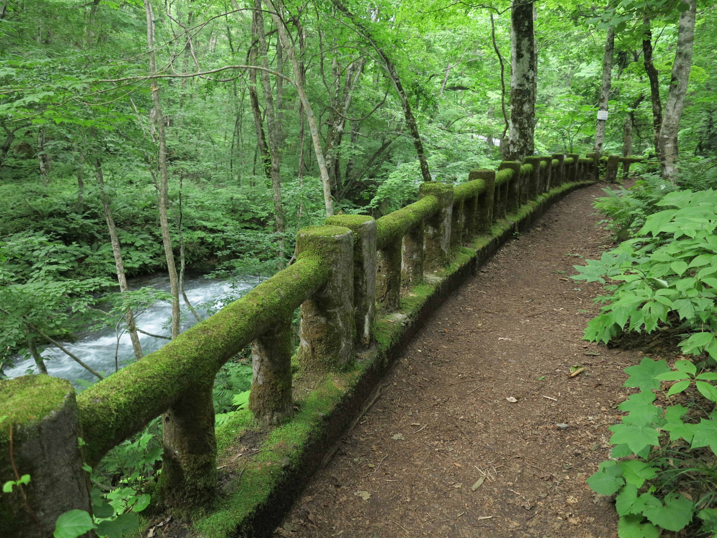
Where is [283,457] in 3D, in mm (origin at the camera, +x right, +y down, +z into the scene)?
(-408, 1022, 2250)

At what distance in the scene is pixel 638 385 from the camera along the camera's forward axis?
201 centimetres

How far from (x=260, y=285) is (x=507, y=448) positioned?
196cm

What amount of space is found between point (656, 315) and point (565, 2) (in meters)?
12.6

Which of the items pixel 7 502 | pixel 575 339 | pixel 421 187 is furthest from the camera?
pixel 421 187

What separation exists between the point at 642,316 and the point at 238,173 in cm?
1781

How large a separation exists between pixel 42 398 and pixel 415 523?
1.99 metres

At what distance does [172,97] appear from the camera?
15531 mm

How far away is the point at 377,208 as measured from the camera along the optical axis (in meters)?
15.5

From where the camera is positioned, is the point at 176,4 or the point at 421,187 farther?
the point at 176,4

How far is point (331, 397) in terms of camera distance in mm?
2797

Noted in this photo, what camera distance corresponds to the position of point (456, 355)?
406cm

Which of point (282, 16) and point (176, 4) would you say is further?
point (176, 4)

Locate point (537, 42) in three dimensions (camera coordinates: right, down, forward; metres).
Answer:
(6.50, -8.21, 15.09)

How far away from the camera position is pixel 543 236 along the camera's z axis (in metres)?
8.43

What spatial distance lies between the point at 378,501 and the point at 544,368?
200cm

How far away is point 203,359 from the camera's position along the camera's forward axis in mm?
1744

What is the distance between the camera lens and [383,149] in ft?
51.2

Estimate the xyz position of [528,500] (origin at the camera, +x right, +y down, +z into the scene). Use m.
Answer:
(0.97, 1.32, 2.37)

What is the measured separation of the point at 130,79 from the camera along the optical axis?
17.2ft

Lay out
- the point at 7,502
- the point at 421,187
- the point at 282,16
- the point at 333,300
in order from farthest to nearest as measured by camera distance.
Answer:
the point at 282,16 → the point at 421,187 → the point at 333,300 → the point at 7,502

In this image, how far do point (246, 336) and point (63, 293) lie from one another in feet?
20.6
